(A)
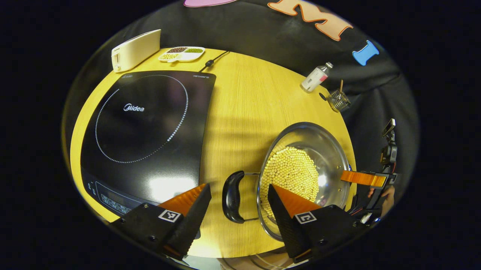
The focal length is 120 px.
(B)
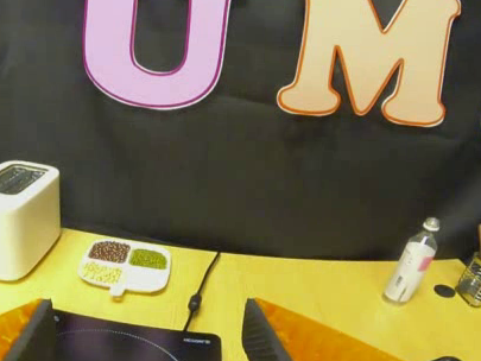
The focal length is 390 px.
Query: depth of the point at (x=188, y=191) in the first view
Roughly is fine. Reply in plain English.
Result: The point at (x=188, y=191) in the first view has a depth from the camera of 111 mm.
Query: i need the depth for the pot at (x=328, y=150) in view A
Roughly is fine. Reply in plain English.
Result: From the lens, the pot at (x=328, y=150) in view A is about 233 mm away.
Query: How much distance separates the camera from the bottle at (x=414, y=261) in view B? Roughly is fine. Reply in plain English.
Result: The camera is separated from the bottle at (x=414, y=261) in view B by 622 mm.
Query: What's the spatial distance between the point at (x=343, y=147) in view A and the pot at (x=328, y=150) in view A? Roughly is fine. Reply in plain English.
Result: The distance separating the point at (x=343, y=147) in view A and the pot at (x=328, y=150) in view A is roughly 220 mm.
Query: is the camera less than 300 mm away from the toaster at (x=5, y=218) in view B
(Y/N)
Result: N
